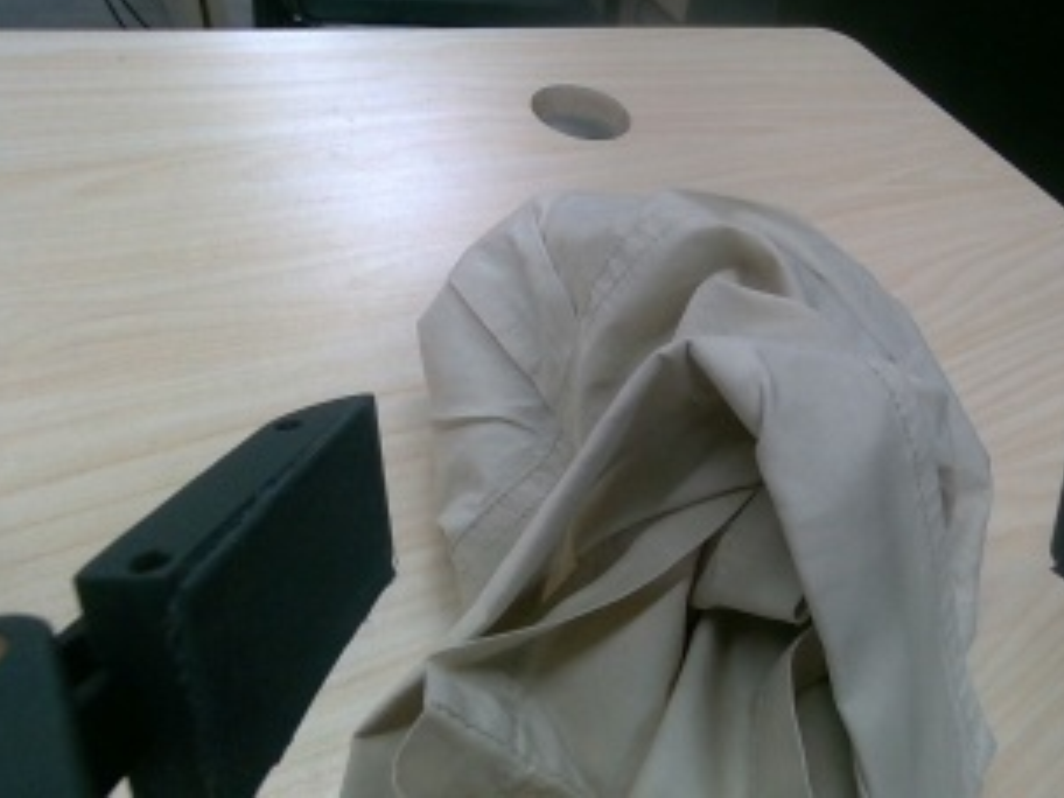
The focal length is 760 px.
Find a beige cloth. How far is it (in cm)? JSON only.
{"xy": [694, 467], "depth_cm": 12.3}
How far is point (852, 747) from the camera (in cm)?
11.0
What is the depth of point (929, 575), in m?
0.122
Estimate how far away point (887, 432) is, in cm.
11.6
